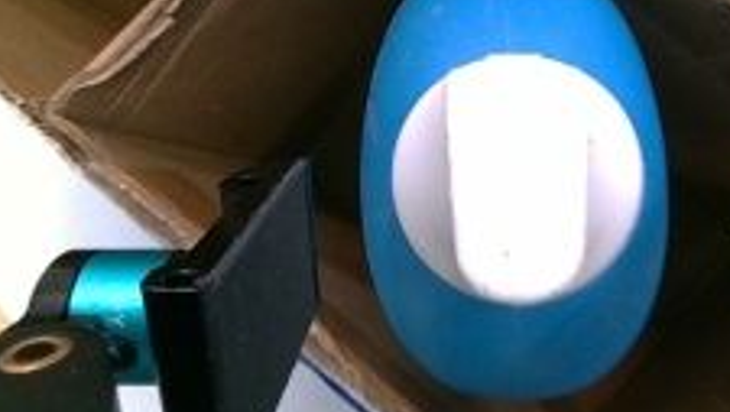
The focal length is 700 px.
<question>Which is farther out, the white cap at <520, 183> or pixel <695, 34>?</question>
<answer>pixel <695, 34></answer>
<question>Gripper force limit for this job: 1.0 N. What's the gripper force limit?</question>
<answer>The gripper force limit is 1.0 N.</answer>
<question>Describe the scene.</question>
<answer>A black gripper part with a teal band reaches in from the lower left beside an open brown cardboard box. A blue oval object with a round white recess and a raised white bar is in view at the box. The surface outside the box looks white.</answer>
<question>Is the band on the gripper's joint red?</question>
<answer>No, the band on the joint is teal.</answer>
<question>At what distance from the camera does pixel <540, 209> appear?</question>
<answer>approx. 9.2 centimetres</answer>
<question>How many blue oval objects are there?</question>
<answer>Just one</answer>
